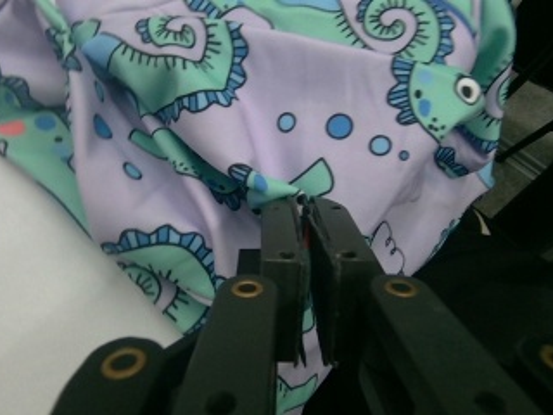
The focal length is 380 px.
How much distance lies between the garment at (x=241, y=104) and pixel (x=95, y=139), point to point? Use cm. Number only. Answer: 4.2
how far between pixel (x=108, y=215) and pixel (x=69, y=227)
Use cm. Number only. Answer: 3.4
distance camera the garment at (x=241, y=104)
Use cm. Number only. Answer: 11.0
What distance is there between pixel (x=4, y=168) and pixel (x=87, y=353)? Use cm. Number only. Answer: 6.8
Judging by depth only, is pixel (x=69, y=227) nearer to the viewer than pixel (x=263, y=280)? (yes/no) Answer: No.
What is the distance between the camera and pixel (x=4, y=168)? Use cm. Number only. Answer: 12.0
